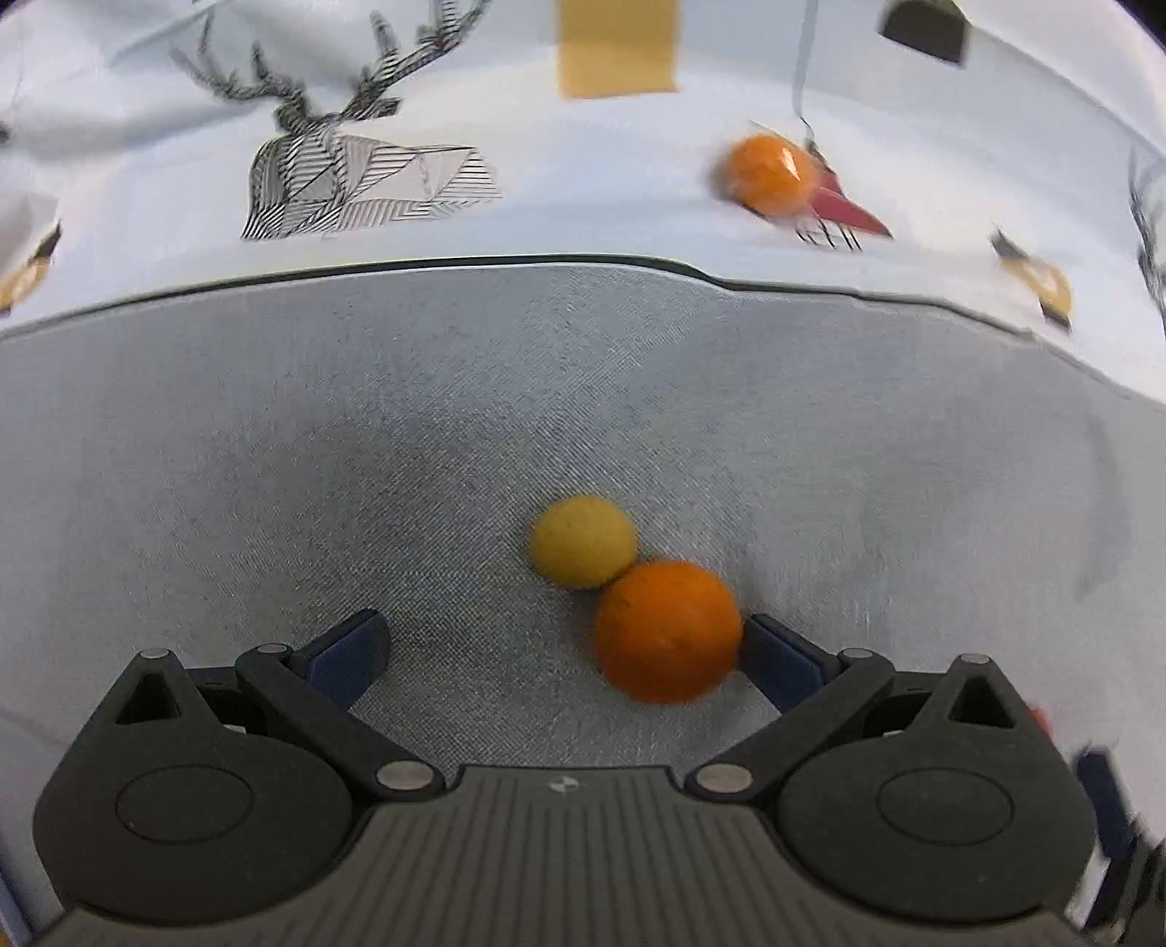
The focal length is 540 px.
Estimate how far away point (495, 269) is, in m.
0.184
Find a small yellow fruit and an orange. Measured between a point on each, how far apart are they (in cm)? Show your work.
Small yellow fruit: pixel (581, 540), depth ≈ 13.6 cm
Orange: pixel (667, 631), depth ≈ 12.2 cm
Offset across the image ≈ 2.8 cm
Depth offset = 13.6 - 12.2 = 1.4 cm
Distance = √(offset across the image² + depth offset²) = √(2.8² + 1.4²) = 3.1 cm
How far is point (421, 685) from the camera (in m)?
0.135
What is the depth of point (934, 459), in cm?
16.1
